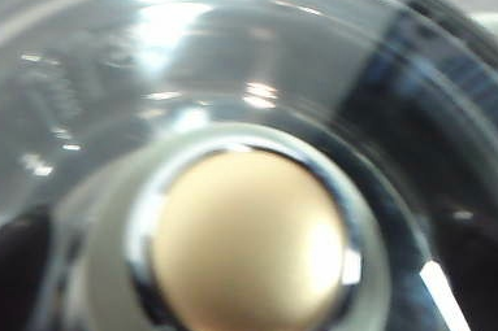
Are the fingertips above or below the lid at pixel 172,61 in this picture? below
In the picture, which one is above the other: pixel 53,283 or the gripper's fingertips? the gripper's fingertips
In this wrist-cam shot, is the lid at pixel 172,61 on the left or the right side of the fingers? left
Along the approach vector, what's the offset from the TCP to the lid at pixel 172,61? approx. 0.090 m
